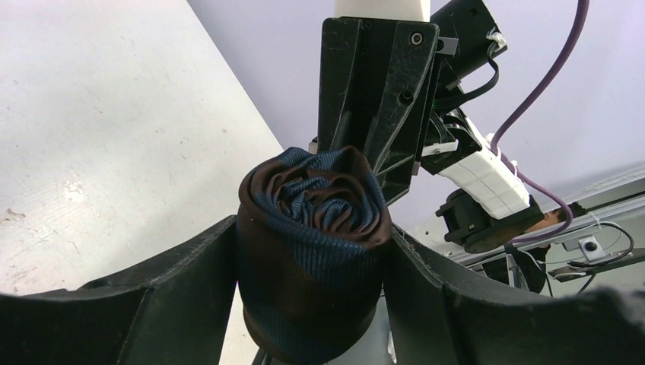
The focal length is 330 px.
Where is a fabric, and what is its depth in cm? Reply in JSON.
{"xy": [314, 222], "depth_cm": 11.1}
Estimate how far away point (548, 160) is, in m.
0.793
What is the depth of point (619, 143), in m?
0.745
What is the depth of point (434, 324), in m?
0.074
